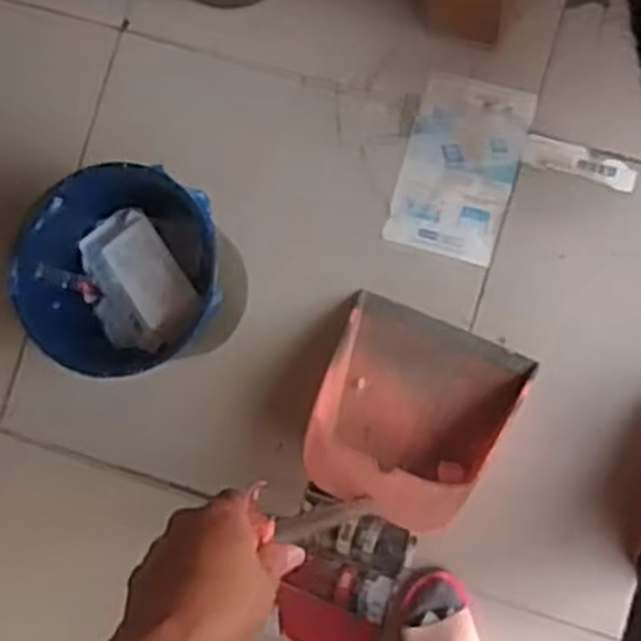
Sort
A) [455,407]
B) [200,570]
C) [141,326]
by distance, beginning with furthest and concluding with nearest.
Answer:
1. [455,407]
2. [141,326]
3. [200,570]

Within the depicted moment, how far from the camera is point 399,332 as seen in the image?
1310mm

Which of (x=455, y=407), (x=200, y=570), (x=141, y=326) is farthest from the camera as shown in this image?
(x=455, y=407)

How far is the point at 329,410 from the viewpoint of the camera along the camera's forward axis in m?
1.237

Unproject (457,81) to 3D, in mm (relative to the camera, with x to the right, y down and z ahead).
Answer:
(191, -334, 1308)

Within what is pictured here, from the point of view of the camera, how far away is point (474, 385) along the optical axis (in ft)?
4.192

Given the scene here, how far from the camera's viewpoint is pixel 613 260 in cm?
125.8

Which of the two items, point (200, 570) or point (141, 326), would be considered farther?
point (141, 326)

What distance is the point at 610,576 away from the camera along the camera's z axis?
123.6cm

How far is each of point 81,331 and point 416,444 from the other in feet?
1.553

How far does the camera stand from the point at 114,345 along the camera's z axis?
3.873 ft

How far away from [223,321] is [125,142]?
0.970 ft

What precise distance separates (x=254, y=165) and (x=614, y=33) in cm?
53.1

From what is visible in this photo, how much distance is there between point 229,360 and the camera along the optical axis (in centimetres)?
132.5

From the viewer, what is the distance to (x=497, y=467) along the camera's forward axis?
49.60 inches

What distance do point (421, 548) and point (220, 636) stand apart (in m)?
0.891

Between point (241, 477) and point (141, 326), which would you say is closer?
point (141, 326)

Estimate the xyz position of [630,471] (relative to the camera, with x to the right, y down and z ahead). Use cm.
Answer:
(40.7, 19.9, 123.3)

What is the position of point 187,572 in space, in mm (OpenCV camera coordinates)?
(-64, 122, 458)

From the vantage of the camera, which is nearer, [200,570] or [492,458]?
[200,570]

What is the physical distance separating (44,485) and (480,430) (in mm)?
648

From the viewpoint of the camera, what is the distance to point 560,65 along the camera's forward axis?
4.242 feet

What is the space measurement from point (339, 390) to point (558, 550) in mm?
362
